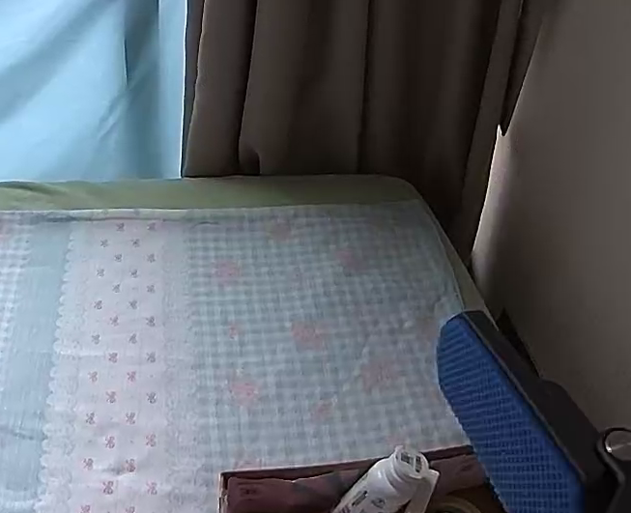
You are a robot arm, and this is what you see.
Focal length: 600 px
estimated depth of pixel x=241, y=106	979mm
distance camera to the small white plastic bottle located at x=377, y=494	515mm
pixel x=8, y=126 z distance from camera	1080mm
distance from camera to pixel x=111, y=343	734mm
